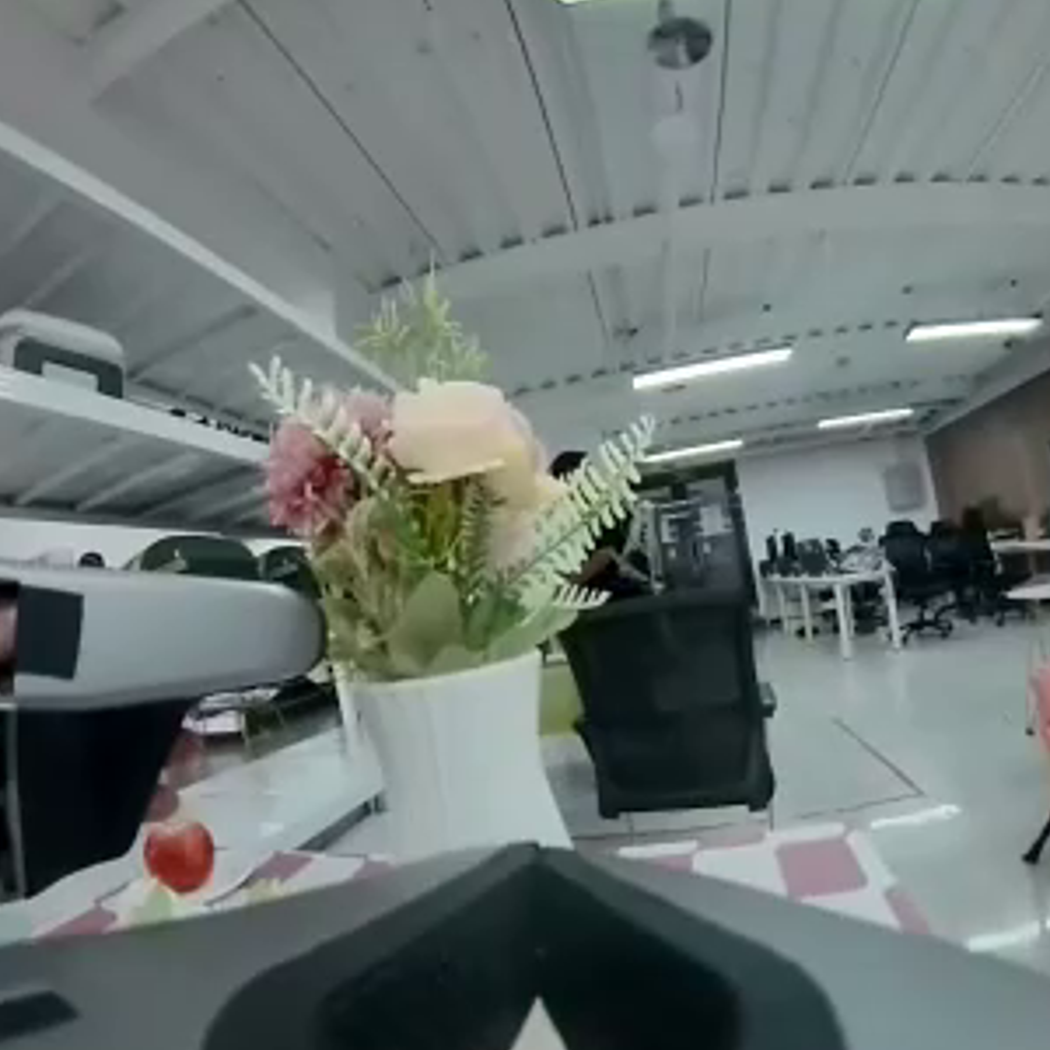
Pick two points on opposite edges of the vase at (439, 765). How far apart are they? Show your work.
Physical span: about 6.0 cm
Opposite edges: (381, 775), (540, 749)
Apparent span = sqrt((540 - 381)^2 + (775 - 749)^2) = 161 px
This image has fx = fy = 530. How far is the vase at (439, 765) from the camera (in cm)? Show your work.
Distance from the camera = focal length * physical span / apparent span = 530 * 6.0 / 161 = 19.8 cm
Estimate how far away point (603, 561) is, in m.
2.518
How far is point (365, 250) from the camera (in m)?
2.331
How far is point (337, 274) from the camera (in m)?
2.384
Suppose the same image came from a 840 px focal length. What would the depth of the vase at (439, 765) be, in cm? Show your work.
Distance from the camera = focal length * physical span / apparent span = 840 * 6.0 / 161 = 31.3 cm
